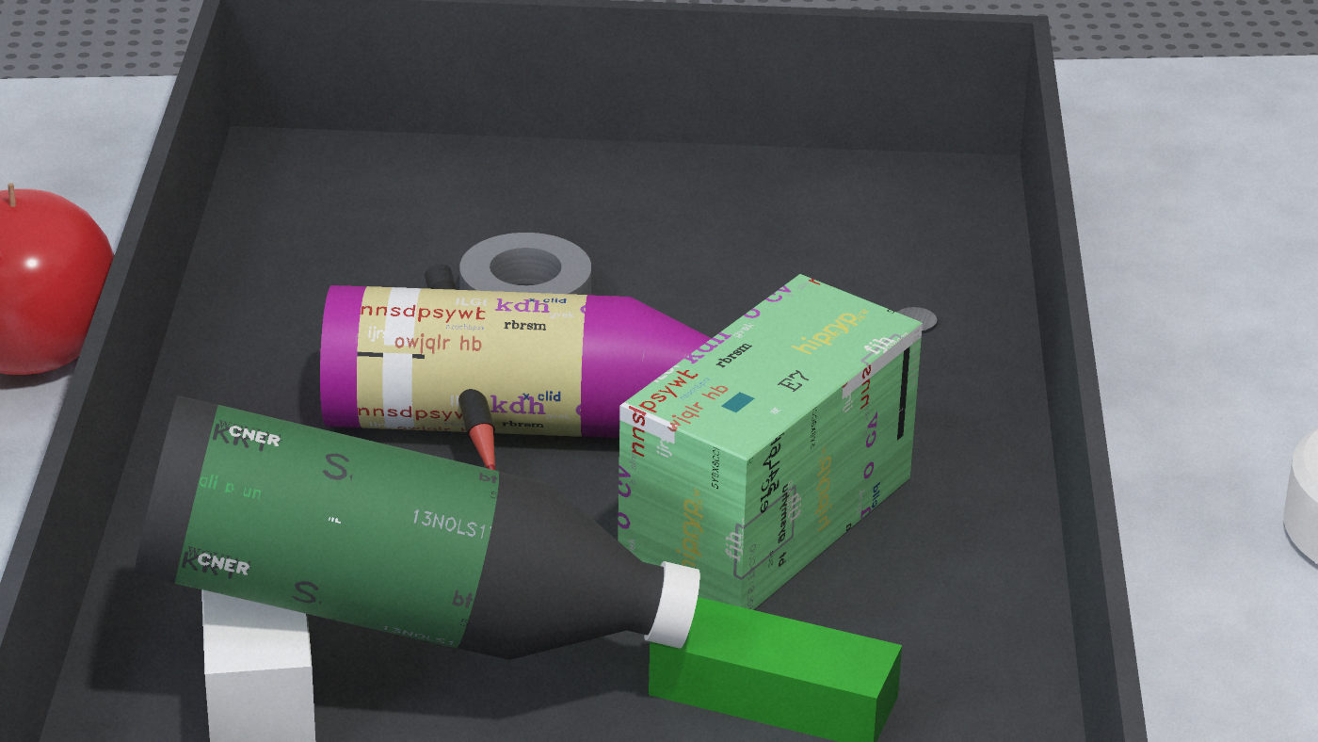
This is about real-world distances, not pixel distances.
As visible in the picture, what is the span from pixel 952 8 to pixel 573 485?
198.7 centimetres

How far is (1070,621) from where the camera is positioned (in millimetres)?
1233

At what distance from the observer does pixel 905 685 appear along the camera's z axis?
119.8cm

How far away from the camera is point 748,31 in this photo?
150.7cm

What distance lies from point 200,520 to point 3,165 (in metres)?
0.453

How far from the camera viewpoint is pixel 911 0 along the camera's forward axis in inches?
127.17

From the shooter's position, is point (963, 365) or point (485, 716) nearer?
point (485, 716)

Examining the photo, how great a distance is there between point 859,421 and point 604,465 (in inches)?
4.75

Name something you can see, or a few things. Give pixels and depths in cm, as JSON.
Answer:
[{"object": "bottle", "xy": [393, 540], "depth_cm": 112.4}, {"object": "block", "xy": [779, 672], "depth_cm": 116.4}]

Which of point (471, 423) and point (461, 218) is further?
point (461, 218)

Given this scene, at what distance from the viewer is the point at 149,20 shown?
3159 mm

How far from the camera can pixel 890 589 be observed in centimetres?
124.8

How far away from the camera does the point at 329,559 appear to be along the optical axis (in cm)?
112.3

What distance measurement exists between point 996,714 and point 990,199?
1.253 ft

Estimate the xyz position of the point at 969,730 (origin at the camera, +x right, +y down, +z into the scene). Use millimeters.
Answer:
(115, 133, 1177)

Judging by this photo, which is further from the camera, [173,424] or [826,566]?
[826,566]

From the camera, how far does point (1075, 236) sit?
1.336 meters

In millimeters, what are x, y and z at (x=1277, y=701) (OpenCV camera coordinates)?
(234, 125, 1200)
